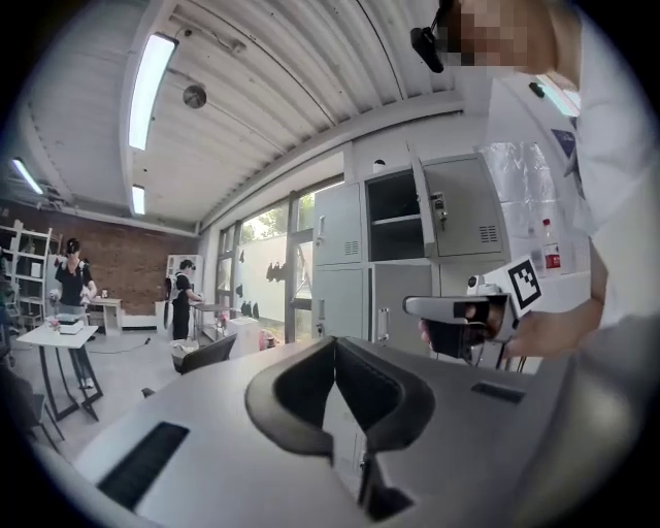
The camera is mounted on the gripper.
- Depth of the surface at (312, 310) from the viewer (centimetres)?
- 81.5 cm.
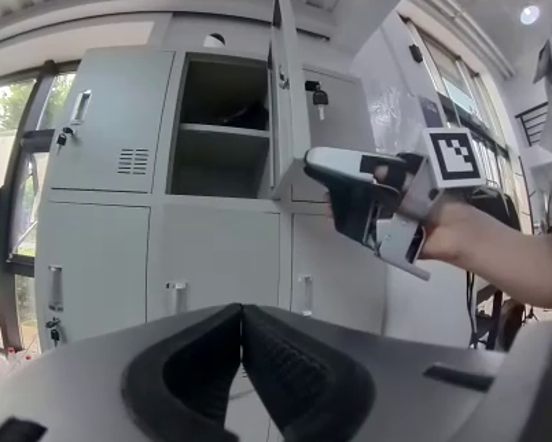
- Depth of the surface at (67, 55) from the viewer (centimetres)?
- 75.9 cm.
